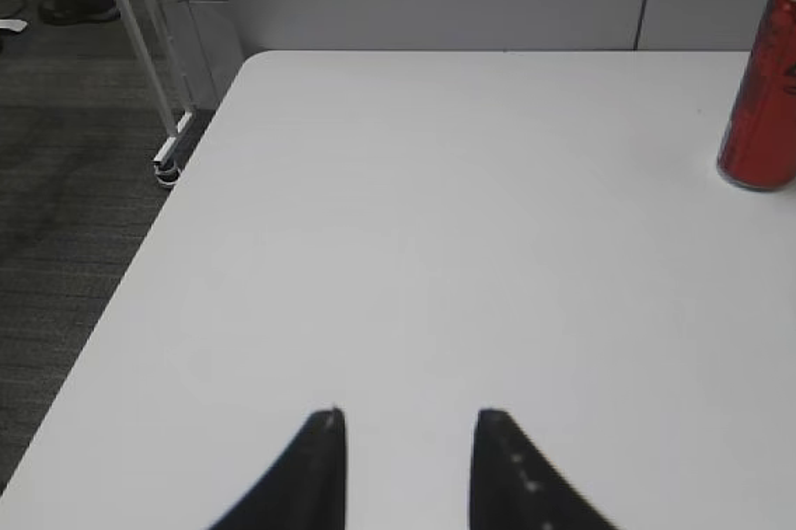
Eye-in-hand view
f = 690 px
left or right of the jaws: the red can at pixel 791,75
right
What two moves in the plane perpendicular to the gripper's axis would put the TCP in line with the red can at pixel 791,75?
right 251 millimetres; up 40 millimetres
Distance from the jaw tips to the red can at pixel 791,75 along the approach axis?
about 366 millimetres
